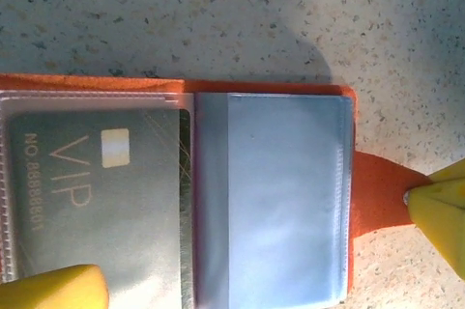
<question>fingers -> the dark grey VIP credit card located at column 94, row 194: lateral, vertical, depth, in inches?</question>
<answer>2.3 inches left, 0.5 inches up and 0.9 inches forward</answer>
